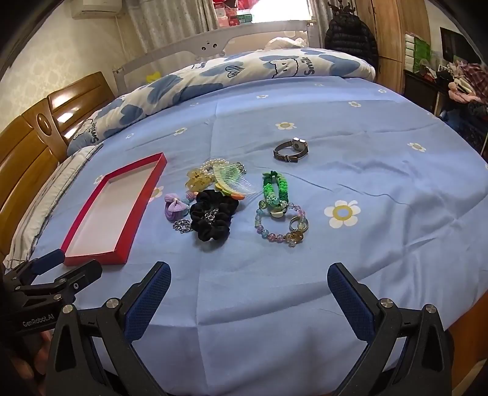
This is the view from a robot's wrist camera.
Sweeping your eyes across the image from left to right, which do you reach first, the watch or the black scrunchie? The black scrunchie.
Always grabbing the leftmost remaining item in view, which of the watch or the black scrunchie gets picked second? The watch.
